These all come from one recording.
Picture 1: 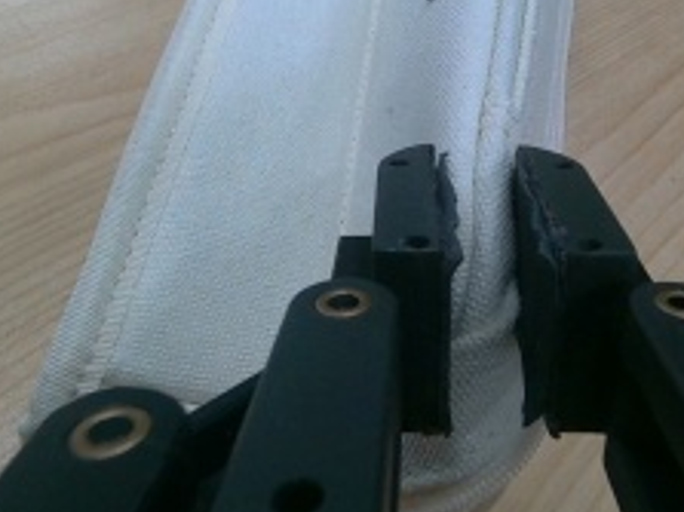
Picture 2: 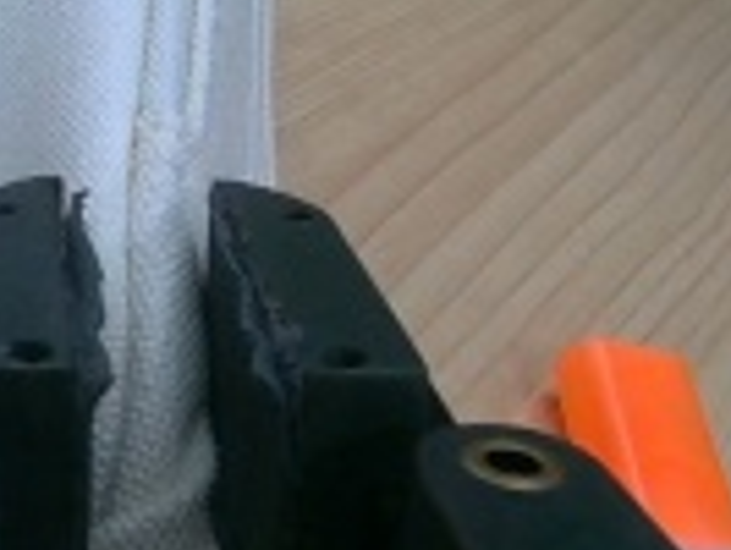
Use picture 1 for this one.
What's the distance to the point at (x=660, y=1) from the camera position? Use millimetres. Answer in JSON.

{"value_mm": 243}

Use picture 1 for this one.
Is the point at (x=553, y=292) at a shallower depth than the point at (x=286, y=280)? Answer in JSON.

{"value": true}

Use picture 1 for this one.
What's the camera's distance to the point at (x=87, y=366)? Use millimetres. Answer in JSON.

{"value_mm": 136}

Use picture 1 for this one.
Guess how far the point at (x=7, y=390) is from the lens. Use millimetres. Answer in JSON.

{"value_mm": 151}

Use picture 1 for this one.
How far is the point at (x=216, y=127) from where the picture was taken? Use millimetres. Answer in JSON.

{"value_mm": 174}

